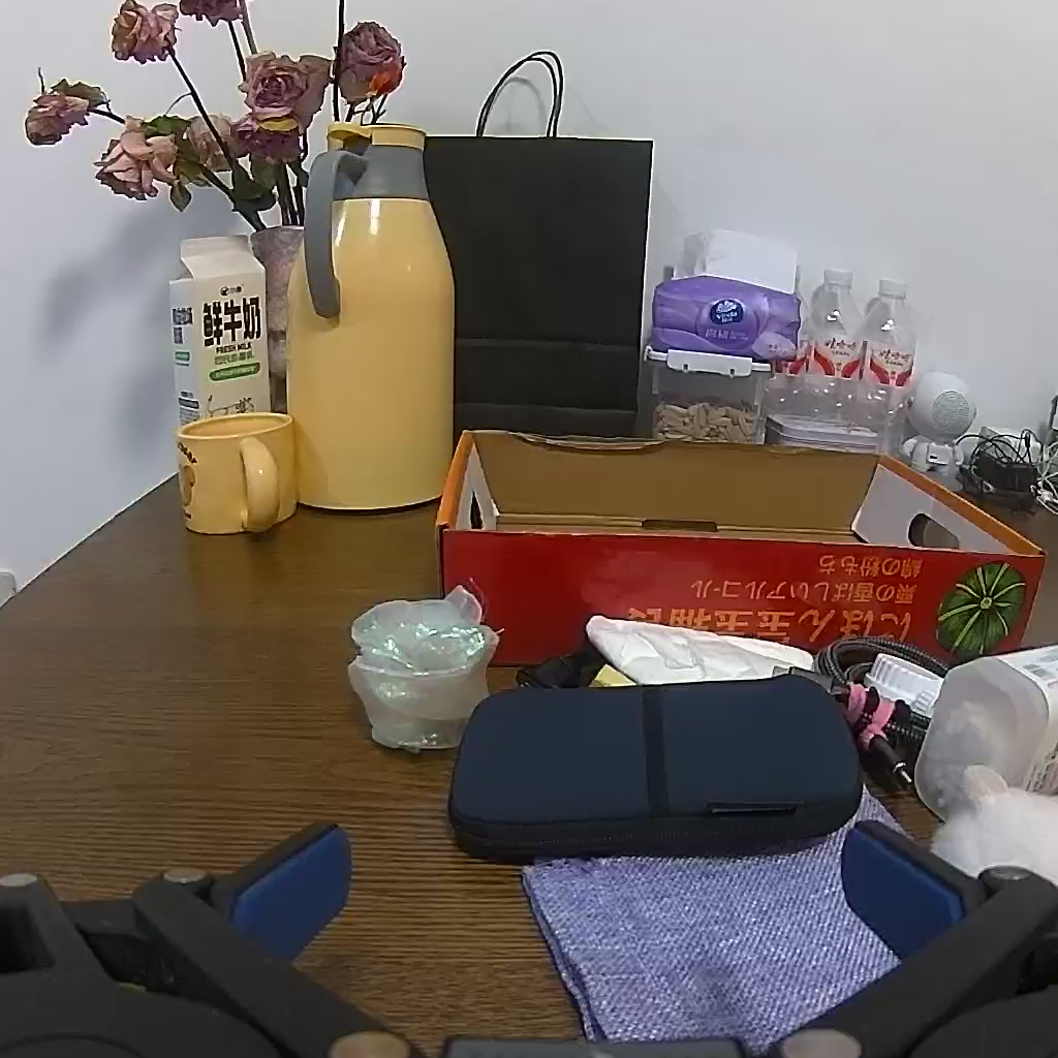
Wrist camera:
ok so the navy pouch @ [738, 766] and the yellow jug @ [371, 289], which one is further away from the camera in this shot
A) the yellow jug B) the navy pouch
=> A
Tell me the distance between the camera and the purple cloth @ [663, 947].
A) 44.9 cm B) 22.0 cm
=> B
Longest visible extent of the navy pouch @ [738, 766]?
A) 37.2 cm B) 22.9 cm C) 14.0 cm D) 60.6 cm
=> C
